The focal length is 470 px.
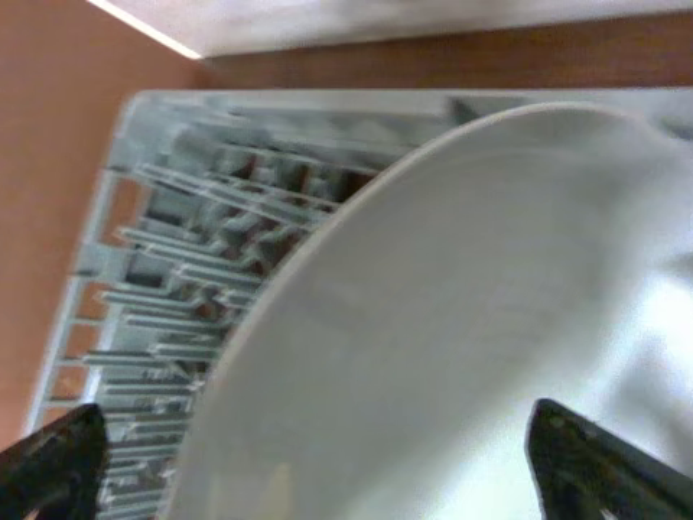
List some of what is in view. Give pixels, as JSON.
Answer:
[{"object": "pale plate", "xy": [480, 318]}]

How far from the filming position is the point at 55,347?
40.1cm

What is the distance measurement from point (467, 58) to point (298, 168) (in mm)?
139

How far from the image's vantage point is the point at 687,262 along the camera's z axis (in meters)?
0.150

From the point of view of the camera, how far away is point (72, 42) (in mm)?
466

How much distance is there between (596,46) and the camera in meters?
0.242

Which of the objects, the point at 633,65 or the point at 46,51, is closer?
the point at 633,65

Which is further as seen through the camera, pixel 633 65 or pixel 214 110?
pixel 214 110

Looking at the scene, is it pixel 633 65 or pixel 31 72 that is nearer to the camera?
pixel 633 65

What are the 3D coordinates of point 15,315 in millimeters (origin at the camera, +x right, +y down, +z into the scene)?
(-358, 60, 485)

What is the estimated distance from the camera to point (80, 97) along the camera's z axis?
48.2 cm

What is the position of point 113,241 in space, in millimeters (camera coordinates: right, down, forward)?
(-213, -16, 416)

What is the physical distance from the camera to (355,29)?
33.7 centimetres

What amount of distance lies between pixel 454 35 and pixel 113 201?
311 millimetres

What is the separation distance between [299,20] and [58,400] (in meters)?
0.390

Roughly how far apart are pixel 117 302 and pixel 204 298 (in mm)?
71

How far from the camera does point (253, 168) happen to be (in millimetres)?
396

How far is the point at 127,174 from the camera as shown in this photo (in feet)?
1.348
